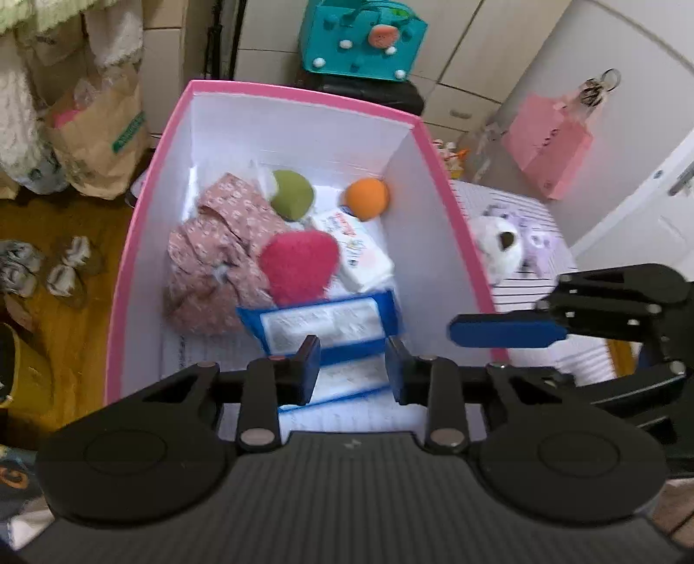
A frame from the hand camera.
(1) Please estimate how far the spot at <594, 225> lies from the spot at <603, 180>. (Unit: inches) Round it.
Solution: 6 in
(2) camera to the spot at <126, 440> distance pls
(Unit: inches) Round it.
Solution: 2 in
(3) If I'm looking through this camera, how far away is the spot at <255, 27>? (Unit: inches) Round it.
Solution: 27 in
